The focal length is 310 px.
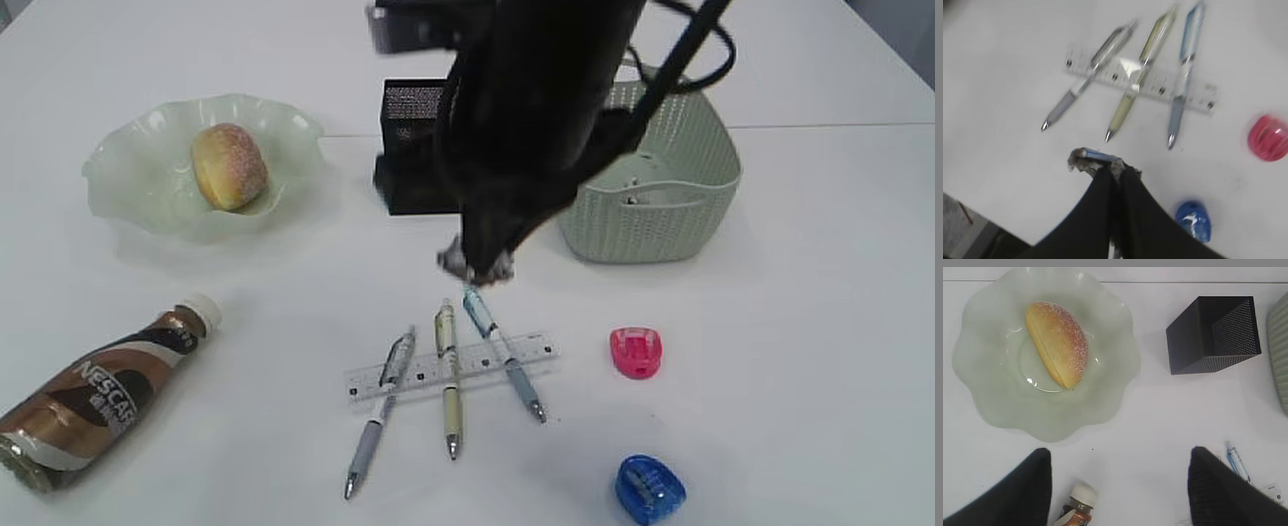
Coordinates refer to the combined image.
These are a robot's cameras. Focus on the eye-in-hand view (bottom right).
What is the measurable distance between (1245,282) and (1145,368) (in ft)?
0.735

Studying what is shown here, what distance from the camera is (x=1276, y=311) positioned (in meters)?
0.463

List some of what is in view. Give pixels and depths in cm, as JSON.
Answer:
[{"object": "plate", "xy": [995, 405], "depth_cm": 36.8}, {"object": "bread", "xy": [1058, 341], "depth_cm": 36.8}]

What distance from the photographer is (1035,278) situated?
1.286 ft

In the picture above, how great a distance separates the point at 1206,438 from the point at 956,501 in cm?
33.7

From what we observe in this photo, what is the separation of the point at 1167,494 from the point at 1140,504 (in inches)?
1.55

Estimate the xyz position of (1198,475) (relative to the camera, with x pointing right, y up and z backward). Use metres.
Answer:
(0.028, -0.027, -0.106)

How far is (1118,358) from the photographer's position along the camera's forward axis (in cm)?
41.4

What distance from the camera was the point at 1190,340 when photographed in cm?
38.3

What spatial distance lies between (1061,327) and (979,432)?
170 millimetres

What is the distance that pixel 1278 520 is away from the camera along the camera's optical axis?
73 mm

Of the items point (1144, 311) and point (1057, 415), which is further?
point (1144, 311)

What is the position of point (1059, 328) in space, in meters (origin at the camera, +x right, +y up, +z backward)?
(-0.067, 0.082, -0.369)

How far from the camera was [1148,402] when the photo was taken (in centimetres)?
44.6

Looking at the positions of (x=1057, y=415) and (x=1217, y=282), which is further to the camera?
(x=1217, y=282)

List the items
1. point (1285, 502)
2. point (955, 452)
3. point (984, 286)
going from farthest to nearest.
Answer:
1. point (1285, 502)
2. point (984, 286)
3. point (955, 452)

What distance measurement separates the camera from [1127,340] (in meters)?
0.402

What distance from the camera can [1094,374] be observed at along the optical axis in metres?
0.433
